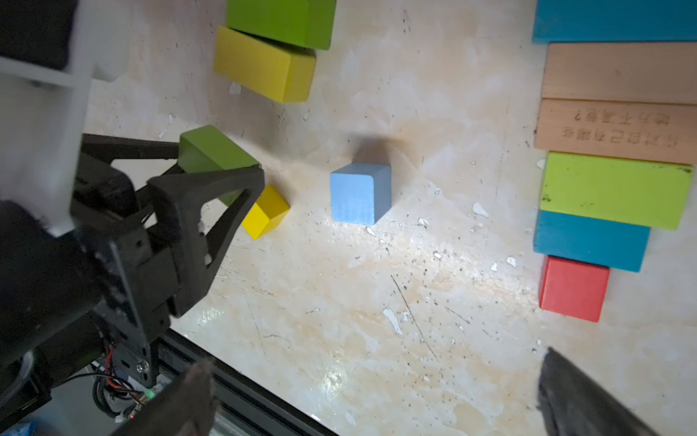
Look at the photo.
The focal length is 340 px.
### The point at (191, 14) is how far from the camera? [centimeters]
26.3 centimeters

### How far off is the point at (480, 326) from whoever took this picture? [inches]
9.1 inches

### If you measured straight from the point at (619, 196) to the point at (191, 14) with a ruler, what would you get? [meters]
0.309 meters

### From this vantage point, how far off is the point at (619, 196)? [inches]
6.2 inches

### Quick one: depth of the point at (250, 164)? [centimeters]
23.0 centimeters

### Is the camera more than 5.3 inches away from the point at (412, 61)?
yes

